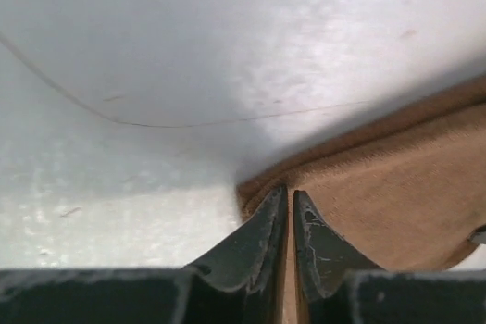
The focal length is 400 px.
**Question:** is it lined up with the cloth at 425,175 within 2 inches or not
**Answer:** no

